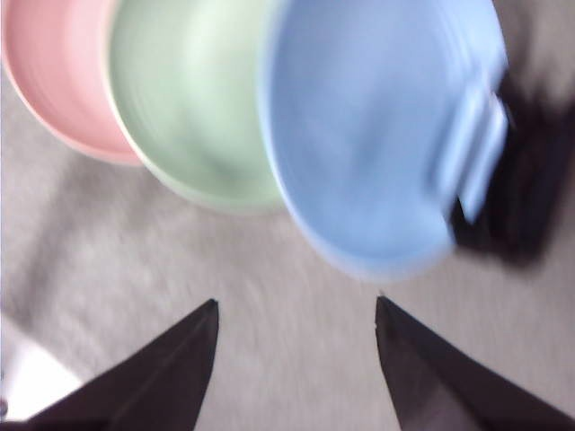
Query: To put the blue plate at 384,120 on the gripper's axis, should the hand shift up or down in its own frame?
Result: up
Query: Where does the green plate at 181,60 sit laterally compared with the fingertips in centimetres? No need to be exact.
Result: left 9 centimetres
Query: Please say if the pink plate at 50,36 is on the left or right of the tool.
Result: left
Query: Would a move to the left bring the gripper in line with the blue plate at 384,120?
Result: no
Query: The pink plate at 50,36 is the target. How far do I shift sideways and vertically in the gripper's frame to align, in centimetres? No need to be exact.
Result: left 22 centimetres; up 9 centimetres
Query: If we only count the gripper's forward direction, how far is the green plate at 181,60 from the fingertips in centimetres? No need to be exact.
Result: 24 centimetres
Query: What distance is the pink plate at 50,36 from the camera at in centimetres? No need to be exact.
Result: 37 centimetres
